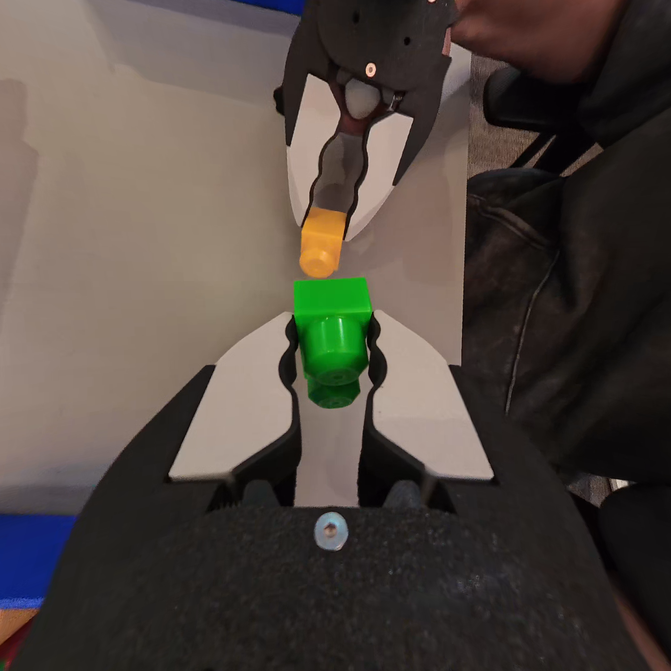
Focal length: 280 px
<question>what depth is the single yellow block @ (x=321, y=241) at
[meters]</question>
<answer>0.213 m.</answer>
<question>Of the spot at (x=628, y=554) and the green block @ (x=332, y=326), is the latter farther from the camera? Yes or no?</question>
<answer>No.</answer>
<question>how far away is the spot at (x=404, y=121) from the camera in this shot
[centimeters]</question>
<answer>18.3 cm.</answer>
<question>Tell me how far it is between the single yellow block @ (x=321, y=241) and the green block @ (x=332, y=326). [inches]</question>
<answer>4.9 in.</answer>
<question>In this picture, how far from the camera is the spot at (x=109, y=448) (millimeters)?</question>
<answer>243 mm.</answer>
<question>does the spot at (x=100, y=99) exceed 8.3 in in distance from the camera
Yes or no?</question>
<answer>Yes.</answer>
